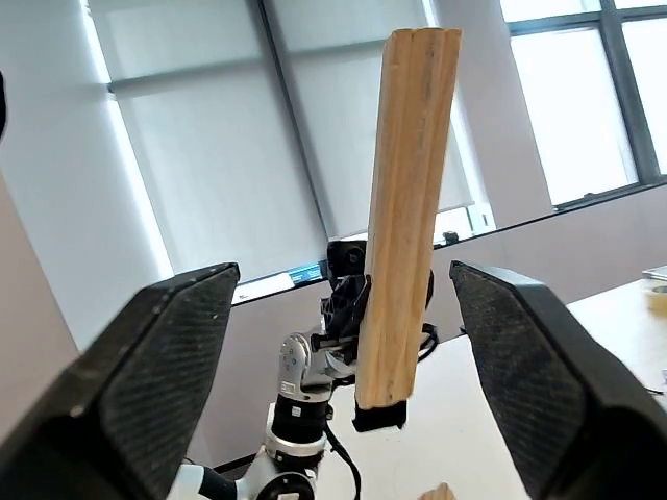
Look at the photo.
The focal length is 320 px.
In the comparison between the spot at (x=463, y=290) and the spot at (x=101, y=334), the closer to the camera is the spot at (x=101, y=334).
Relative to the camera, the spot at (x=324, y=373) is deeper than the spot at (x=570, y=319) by ten inches.
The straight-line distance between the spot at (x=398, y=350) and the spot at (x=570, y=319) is seven inches.
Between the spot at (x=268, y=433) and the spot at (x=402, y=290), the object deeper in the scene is the spot at (x=268, y=433).
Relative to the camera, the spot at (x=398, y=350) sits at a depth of nine inches.
